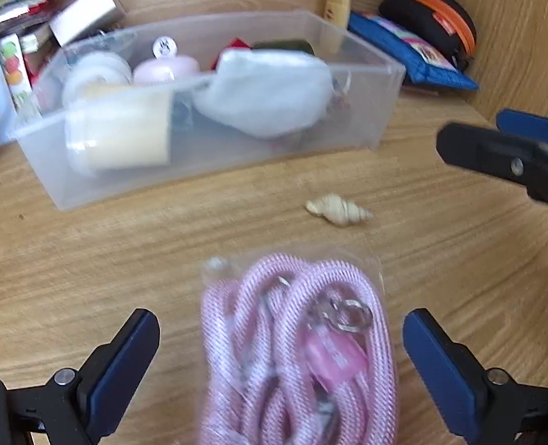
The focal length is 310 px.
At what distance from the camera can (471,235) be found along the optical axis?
0.19 m

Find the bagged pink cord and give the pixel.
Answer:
(297, 383)

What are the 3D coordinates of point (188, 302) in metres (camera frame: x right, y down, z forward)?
(-0.043, 0.040, 0.145)

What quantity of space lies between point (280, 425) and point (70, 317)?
11.9 cm

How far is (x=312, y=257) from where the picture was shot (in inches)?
6.60

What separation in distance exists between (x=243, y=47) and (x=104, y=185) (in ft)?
0.64

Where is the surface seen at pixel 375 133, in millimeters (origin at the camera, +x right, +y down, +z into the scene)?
(81, -72, 231)

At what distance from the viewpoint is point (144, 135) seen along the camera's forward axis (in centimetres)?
15.9

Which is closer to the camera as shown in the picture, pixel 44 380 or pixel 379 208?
pixel 44 380

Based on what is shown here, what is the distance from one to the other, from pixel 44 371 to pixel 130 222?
0.340ft

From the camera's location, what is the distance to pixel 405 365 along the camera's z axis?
0.13 m

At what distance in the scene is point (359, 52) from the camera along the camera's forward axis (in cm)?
21.8

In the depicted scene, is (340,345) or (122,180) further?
(122,180)

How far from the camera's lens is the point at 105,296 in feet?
0.46

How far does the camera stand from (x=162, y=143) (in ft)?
0.56

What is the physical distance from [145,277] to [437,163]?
0.24m

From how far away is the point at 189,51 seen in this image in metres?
0.26

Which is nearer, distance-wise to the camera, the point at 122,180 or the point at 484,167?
the point at 484,167

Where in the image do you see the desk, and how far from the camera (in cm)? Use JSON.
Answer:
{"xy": [33, 283], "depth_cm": 13.8}
